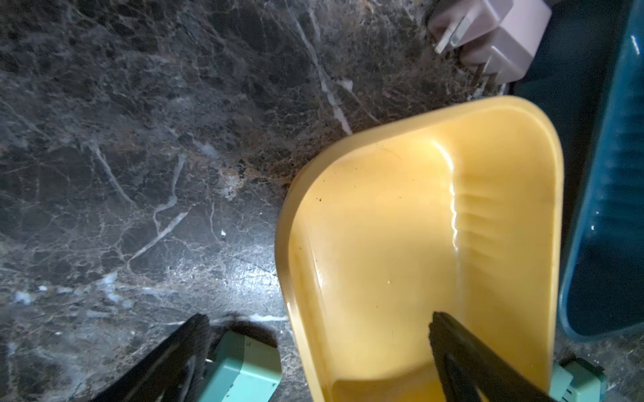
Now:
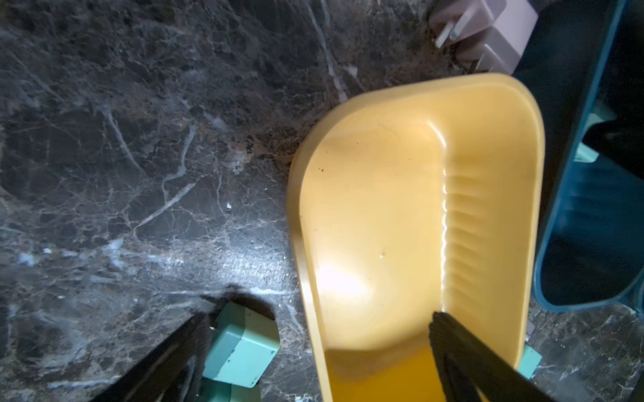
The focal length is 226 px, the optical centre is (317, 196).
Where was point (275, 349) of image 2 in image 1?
[276, 380]
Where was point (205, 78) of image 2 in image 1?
[192, 104]
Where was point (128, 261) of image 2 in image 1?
[123, 294]
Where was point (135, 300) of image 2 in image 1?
[132, 333]
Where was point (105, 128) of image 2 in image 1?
[93, 162]
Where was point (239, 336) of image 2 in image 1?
[238, 369]
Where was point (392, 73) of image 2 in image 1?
[391, 84]
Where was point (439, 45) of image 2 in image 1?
[440, 51]
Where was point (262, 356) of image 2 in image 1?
[262, 390]
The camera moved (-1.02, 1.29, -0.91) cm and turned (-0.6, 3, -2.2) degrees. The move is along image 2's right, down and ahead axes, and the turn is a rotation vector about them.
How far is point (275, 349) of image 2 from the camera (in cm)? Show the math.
Match in image 1: (276, 380)
Lens distortion: small, but non-square pixels can throw off triangulation
Estimated depth ≈ 16.4 cm
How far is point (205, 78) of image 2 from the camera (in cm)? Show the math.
Match in image 1: (192, 104)
Lens distortion: small, but non-square pixels can throw off triangulation
Estimated depth ≈ 13.8 cm
